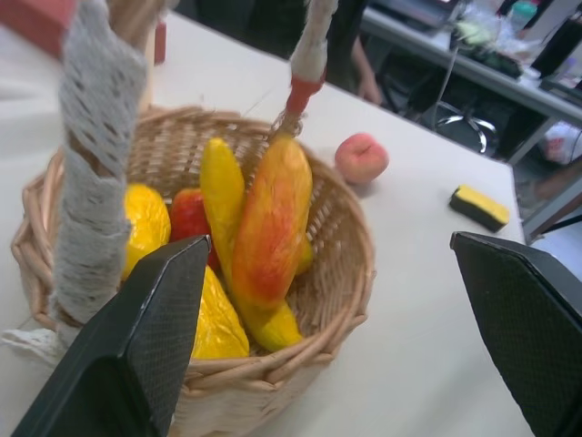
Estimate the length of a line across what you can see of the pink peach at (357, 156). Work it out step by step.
Physical size ≈ 5.8 cm
Edges: (343, 142), (377, 176)
Apparent size = sqrt((377 - 343)^2 + (176 - 142)^2) = 48 px
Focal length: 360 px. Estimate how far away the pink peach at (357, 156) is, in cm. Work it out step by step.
Distance from the camera = focal length * physical size / apparent size = 360 * 5.8 / 48 = 43.5 cm
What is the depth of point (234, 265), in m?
0.245
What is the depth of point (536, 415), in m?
0.068
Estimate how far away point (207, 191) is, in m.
0.256
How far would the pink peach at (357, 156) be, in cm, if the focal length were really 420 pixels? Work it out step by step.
Distance from the camera = focal length * physical size / apparent size = 420 * 5.8 / 48 = 50.8 cm
